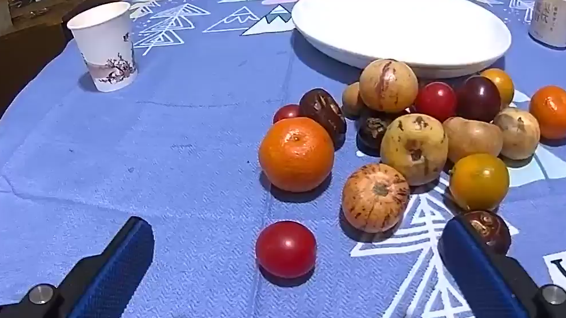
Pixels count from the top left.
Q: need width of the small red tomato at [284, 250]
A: 3.0 cm
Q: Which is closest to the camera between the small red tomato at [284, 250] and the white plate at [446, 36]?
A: the small red tomato
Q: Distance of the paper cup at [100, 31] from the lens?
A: 30.5 cm
